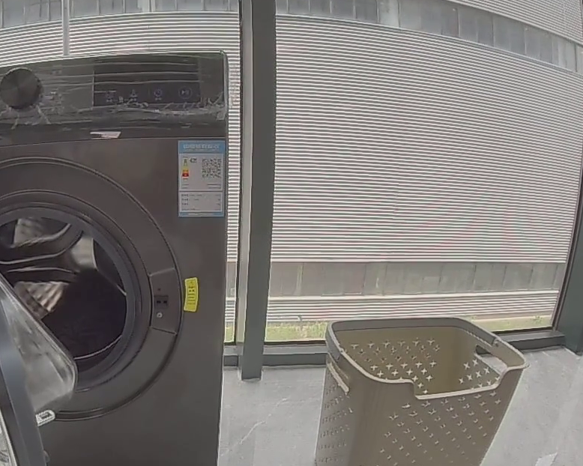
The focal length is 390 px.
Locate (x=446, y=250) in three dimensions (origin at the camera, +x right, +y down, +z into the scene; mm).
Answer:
(573, 56, 1459)

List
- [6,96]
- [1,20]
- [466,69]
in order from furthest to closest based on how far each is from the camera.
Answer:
[466,69] > [1,20] > [6,96]

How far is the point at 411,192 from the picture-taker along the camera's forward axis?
4.456 feet

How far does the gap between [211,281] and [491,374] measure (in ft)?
2.170

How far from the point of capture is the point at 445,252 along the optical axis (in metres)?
1.458

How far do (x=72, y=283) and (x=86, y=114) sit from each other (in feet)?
0.921

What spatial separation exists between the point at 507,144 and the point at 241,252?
1.072 metres

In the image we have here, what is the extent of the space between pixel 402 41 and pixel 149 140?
104.2cm

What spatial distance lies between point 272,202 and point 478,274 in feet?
3.049

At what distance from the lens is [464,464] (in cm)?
73.6

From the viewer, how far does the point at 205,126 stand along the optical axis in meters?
0.531

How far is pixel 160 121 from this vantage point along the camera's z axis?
50.8 centimetres

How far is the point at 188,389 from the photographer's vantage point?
1.982 feet

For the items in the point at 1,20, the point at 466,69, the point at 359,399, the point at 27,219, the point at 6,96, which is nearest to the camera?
the point at 6,96

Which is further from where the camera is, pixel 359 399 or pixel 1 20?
pixel 1 20

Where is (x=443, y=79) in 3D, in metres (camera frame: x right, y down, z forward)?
(0.530, -0.513, 1.312)

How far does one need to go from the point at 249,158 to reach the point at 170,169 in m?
0.568

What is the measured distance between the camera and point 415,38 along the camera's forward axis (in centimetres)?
125.3

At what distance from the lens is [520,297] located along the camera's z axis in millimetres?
1634

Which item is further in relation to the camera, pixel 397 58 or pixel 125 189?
pixel 397 58

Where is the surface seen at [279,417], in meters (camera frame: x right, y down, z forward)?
(-0.014, 0.506, 1.022)

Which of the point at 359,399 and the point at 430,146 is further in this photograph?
the point at 430,146

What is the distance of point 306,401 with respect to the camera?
1109mm
